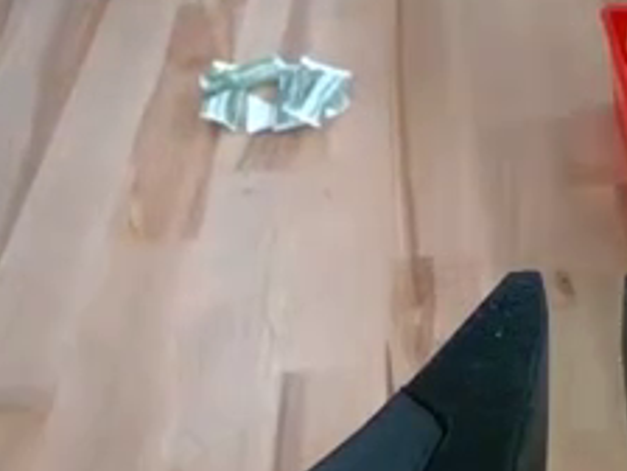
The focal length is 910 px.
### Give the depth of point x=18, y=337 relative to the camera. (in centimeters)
42.3

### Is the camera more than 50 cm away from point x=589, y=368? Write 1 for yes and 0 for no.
0

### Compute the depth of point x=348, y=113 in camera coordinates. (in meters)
0.522

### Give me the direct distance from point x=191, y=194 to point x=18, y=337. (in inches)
4.2

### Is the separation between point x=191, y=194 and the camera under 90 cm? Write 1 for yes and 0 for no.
1

